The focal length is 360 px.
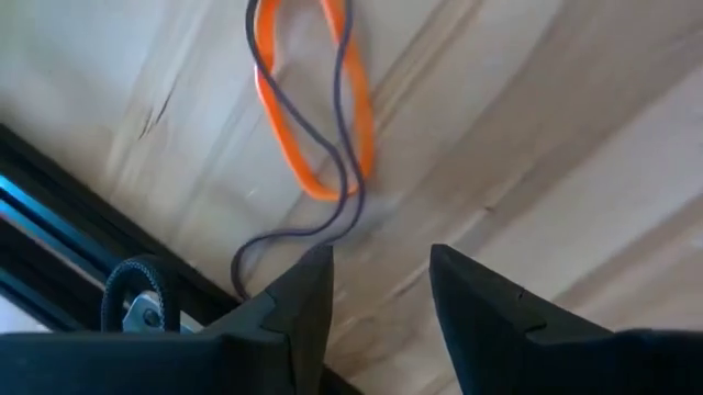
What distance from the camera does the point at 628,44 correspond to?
0.098 metres

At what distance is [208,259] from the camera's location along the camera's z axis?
0.163 meters

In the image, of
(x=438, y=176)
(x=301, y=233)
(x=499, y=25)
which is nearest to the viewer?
(x=499, y=25)

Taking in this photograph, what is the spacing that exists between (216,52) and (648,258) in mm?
165

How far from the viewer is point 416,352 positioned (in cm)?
15.7

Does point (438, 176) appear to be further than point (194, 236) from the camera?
No

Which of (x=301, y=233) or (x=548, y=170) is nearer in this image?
(x=548, y=170)

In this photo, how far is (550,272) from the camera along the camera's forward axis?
0.129 metres

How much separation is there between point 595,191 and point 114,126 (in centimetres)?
18.3

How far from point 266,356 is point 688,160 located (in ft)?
0.429

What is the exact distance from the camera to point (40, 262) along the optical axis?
16.6 centimetres

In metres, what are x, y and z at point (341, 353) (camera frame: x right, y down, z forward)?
(-0.006, 0.072, 0.168)

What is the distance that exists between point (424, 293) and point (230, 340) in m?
0.118

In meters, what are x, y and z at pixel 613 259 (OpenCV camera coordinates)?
(0.090, 0.020, 0.122)

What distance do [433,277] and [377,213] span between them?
40 mm

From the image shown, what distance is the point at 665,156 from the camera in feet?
0.350

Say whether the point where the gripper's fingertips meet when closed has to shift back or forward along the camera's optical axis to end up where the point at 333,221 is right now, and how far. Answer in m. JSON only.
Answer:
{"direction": "forward", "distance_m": 0.031}

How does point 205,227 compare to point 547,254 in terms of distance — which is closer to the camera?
point 547,254

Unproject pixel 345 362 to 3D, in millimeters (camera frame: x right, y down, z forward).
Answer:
(-4, 77, 169)

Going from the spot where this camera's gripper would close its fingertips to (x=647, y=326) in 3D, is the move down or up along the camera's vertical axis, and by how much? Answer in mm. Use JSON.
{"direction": "down", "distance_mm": 27}

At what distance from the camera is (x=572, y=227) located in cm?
12.1

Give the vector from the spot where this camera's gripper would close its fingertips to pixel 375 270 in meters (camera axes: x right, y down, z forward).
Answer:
(-0.001, 0.009, 0.036)

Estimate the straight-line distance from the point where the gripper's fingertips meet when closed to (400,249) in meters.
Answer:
0.031

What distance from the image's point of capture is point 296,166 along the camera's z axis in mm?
132

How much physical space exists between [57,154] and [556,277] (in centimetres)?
21.6

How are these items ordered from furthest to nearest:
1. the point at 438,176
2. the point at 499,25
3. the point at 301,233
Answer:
the point at 301,233, the point at 438,176, the point at 499,25

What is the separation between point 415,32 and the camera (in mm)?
109
